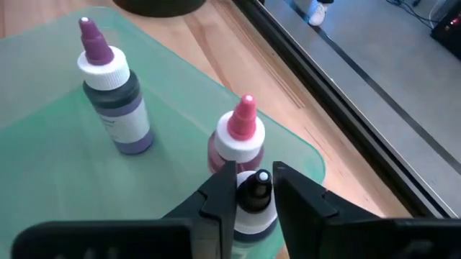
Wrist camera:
For the fingertips to be even with the purple-tipped bottle seen at <112, 93>, the arm must advance 5 centimeters.
Depth aside, aligning with the purple-tipped bottle seen at <112, 93> needs a move of 9 centimeters left and 3 centimeters up.
In its own frame, the gripper should go toward the pink-tipped bottle seen at <238, 137> by 1 centimeter left and 1 centimeter up.
